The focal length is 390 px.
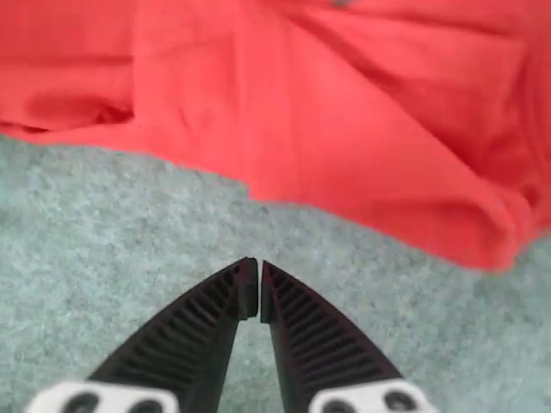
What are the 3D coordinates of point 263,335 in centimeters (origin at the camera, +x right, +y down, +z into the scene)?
(-1.0, 6.3, 19.0)

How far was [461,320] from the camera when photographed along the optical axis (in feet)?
0.610

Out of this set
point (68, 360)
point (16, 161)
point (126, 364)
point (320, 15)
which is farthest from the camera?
point (68, 360)

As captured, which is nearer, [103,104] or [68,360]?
[103,104]

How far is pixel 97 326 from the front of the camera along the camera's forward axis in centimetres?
19.0

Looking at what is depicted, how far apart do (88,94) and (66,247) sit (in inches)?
2.77

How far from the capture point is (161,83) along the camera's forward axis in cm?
14.0

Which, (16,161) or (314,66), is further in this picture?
(16,161)

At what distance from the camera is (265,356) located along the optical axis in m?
0.195

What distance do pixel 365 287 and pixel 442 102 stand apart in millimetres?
86

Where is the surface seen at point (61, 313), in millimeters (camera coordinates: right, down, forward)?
(-107, 51, 187)

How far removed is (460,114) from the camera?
14.5cm

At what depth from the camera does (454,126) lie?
0.147 m

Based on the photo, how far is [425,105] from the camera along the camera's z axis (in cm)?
14.4

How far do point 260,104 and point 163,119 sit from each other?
0.036m

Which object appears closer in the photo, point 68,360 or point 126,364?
point 126,364

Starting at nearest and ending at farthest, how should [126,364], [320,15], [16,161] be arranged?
[126,364] → [320,15] → [16,161]

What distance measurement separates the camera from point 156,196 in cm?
16.2

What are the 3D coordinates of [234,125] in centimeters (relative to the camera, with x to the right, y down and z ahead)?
(-1.8, -2.9, 14.0)

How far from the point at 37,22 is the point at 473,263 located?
0.616ft

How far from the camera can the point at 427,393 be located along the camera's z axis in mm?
204

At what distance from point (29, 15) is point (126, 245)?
0.094 m

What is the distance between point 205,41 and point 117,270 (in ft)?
0.353
